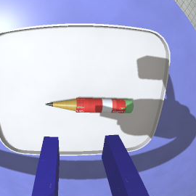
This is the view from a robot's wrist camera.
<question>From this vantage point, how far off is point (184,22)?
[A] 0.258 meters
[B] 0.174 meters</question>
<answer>B</answer>
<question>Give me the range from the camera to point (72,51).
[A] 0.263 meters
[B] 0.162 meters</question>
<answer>B</answer>
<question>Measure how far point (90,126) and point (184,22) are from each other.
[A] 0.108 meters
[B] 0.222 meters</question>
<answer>B</answer>
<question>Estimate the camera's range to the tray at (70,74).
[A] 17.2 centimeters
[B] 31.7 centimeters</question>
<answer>A</answer>
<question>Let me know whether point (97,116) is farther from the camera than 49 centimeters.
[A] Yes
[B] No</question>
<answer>B</answer>
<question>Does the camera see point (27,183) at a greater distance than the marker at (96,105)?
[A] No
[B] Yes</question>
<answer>B</answer>
